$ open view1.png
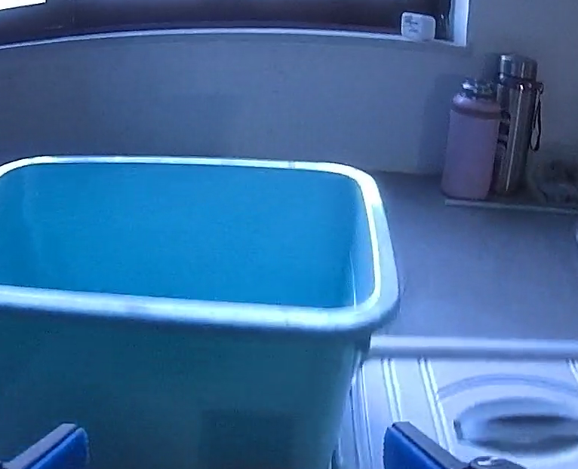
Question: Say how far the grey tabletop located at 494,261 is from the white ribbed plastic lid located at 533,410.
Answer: Approximately 30.6 cm

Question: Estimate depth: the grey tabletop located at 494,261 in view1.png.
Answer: Approximately 71.5 cm

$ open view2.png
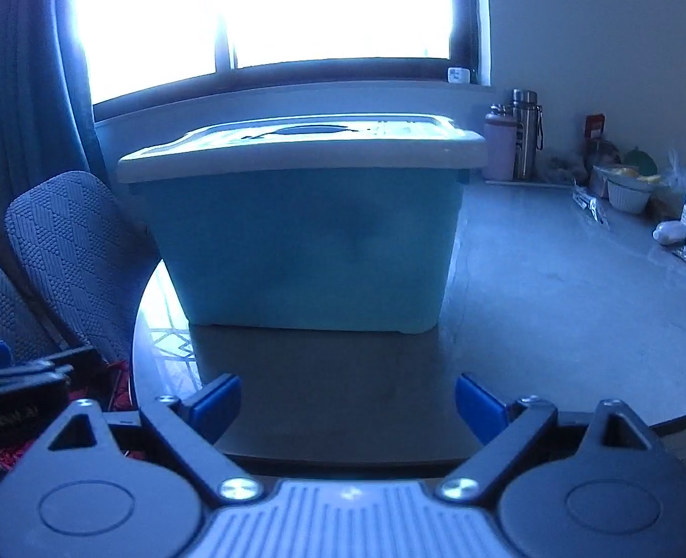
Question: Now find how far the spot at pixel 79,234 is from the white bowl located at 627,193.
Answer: Approximately 128.3 cm

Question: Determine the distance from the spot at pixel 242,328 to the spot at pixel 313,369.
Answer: Approximately 10.0 cm

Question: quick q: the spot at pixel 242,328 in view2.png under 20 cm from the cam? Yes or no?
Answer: No

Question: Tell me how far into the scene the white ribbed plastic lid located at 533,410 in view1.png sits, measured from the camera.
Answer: Approximately 43.7 cm

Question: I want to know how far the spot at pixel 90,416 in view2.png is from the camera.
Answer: Approximately 6.9 cm

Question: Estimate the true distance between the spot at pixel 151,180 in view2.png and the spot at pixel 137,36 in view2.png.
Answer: Approximately 112.2 cm

